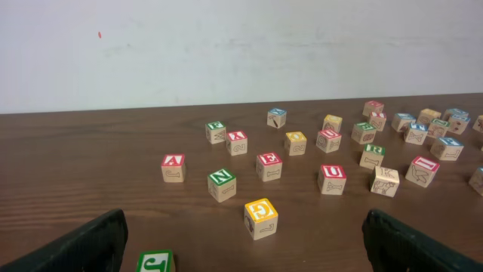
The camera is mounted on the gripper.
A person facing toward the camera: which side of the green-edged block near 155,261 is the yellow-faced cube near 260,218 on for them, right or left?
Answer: left
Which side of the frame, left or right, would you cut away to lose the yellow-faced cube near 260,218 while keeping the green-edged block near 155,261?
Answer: right
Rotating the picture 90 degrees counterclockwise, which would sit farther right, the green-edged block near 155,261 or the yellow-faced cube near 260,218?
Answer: the green-edged block
